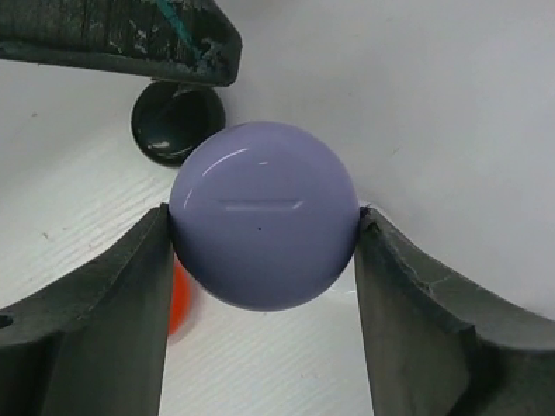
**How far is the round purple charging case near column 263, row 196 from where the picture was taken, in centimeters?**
13.0 cm

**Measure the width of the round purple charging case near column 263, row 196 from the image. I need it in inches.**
1.8 in

